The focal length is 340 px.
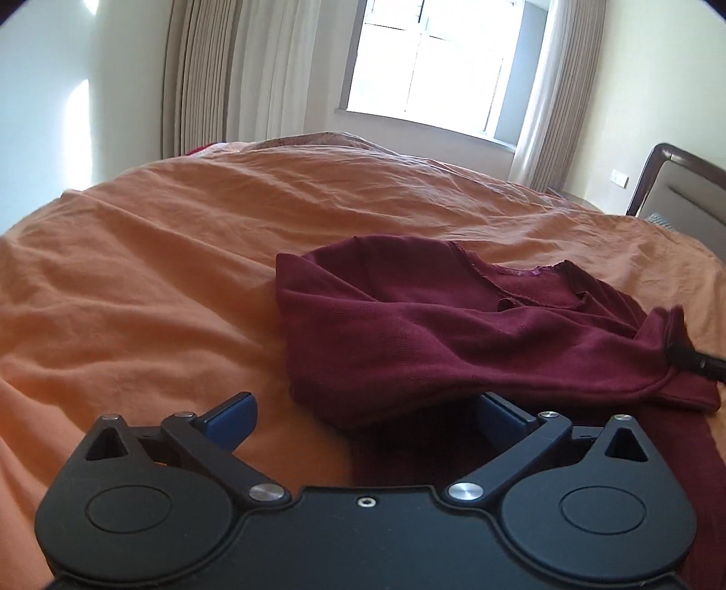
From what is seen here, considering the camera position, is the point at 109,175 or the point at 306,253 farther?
the point at 109,175

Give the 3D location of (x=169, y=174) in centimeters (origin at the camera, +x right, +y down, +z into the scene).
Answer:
(-26.7, -18.4, 36.8)

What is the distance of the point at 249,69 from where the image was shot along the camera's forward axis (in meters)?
1.886

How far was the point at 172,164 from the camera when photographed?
0.384 meters

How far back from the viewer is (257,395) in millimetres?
187

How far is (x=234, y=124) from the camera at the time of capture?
7.028ft

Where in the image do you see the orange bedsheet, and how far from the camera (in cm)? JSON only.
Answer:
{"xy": [158, 281], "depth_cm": 23.5}

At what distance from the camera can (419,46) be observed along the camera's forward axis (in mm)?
2430

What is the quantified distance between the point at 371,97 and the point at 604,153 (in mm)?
2010

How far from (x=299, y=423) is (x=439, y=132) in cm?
273.4

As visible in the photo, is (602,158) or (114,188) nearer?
(114,188)

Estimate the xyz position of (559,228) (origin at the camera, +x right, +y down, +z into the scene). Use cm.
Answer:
(36.5, -16.3, 56.5)

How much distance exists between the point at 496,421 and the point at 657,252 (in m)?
0.842

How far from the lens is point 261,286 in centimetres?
26.8

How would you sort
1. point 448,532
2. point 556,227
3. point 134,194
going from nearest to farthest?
point 448,532 → point 134,194 → point 556,227

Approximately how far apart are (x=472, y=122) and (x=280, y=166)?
318.8 centimetres

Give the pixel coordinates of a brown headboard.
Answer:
[680,190]

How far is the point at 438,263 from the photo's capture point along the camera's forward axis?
32.6 cm

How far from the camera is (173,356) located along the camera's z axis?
0.186 m

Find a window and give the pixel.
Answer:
(431,67)
